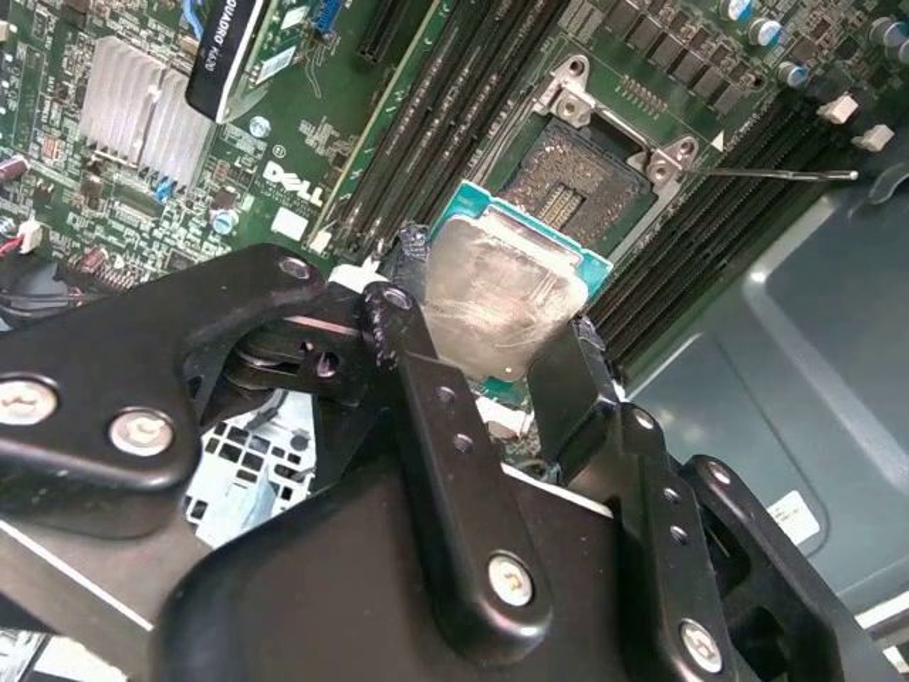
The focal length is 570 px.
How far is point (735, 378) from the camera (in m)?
0.236
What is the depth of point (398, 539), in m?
0.068
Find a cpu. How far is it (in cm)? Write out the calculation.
Location: (512, 277)
Edges: (428, 252), (556, 328)
Span in the image = √((556 − 428)² + (328 − 252)²) = 149 px
True span ≈ 4.0 cm
Distance = focal length × true span ÷ span in the image = 570 × 4.0 ÷ 149 = 15.3 cm
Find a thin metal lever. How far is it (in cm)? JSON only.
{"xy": [781, 174], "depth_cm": 22.7}
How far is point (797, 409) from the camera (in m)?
0.204
